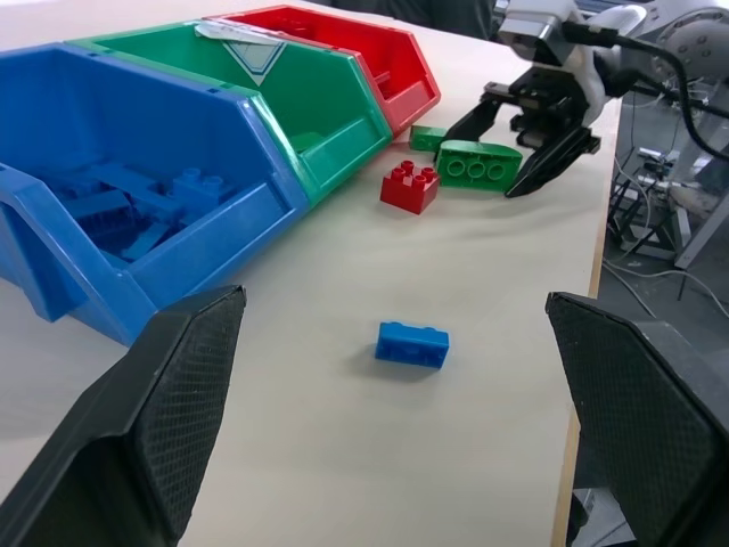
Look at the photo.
(1) The blue block at (x=412, y=344): more than 0.31 meters from the lens or not? (yes/no)
Solution: No.
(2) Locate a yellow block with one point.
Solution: Not in frame.
